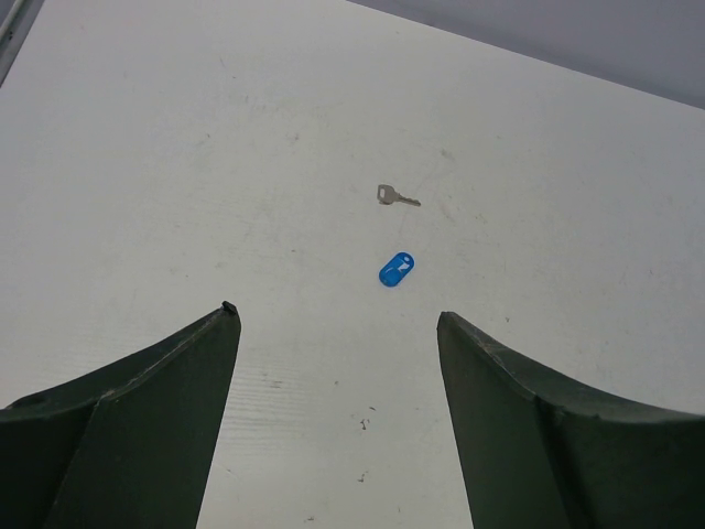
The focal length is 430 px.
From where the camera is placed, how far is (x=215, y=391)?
0.418 feet

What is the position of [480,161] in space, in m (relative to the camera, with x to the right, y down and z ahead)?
(0.170, -0.140, 0.561)

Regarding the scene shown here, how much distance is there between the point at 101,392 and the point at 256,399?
0.29m

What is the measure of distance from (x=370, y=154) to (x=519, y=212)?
0.20m

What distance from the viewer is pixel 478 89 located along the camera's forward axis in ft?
2.06

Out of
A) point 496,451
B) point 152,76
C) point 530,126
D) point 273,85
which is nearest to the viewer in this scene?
point 496,451

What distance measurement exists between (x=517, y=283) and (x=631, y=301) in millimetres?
166

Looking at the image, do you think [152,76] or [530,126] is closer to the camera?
[152,76]

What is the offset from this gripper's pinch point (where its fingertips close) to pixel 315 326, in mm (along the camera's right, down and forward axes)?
(-27, 36, 251)

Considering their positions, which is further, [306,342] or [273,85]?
[273,85]

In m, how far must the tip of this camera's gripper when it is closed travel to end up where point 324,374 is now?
0.25

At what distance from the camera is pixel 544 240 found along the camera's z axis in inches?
20.98

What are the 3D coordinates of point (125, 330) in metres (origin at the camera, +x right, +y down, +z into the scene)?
(-0.184, 0.049, 0.352)

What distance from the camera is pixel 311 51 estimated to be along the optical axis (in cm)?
55.9

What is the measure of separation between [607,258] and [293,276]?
1.340 feet

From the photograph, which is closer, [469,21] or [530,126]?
[530,126]

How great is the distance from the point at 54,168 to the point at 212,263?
0.554ft

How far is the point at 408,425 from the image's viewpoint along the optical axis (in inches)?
15.15

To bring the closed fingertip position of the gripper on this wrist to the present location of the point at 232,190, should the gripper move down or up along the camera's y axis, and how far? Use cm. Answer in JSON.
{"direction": "up", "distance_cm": 9.7}

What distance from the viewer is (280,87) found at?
0.52 meters

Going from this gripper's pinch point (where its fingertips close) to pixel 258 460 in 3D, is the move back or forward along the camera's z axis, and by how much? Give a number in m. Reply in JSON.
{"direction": "forward", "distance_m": 0.190}

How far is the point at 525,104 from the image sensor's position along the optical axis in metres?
0.65

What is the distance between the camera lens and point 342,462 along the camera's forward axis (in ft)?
1.17

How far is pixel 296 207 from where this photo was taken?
45.0 cm

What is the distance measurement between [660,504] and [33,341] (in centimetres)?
39.7

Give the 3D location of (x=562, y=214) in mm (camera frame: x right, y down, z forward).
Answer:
(277, -72, 563)

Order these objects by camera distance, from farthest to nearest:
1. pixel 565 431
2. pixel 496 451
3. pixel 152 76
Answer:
pixel 152 76, pixel 496 451, pixel 565 431
